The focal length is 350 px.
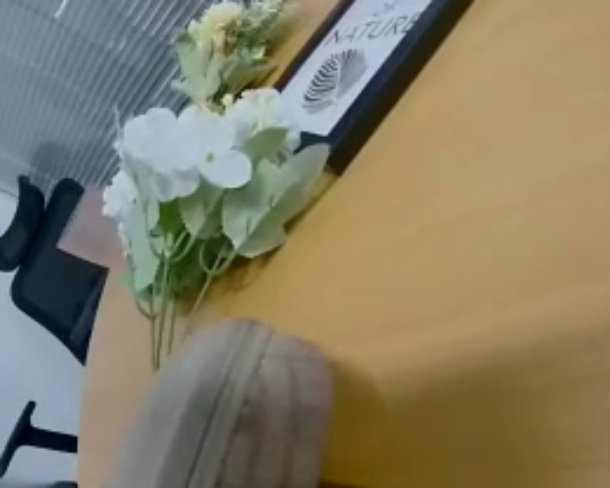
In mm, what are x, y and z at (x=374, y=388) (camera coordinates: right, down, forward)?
(27, 51, 125)

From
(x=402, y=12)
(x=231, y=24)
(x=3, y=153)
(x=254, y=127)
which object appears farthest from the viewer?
(x=3, y=153)

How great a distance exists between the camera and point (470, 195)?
14.3cm

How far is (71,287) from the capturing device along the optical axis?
0.910 m

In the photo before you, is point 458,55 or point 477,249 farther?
point 458,55

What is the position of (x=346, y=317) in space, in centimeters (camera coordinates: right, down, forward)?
(1.8, 3.1, 15.2)

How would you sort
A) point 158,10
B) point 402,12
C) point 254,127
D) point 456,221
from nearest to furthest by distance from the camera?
point 456,221, point 254,127, point 402,12, point 158,10

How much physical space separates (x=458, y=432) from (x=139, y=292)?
17.9 cm

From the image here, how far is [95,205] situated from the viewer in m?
0.322

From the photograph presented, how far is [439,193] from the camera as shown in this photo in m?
0.155

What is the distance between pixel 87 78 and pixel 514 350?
1006 millimetres

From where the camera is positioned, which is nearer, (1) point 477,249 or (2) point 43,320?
(1) point 477,249

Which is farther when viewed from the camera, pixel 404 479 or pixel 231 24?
pixel 231 24

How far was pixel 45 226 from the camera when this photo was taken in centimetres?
88.9

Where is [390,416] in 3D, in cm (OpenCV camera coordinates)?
(3.2, 5.7, 11.5)

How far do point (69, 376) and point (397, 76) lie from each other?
1296mm

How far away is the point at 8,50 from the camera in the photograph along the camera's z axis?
661mm

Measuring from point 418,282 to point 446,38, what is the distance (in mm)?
156

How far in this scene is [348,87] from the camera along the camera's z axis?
0.774 ft

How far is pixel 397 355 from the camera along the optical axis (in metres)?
0.127

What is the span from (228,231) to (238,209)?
13 mm

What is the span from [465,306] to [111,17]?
89.7 centimetres

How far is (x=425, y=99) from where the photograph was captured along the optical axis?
19.2 centimetres
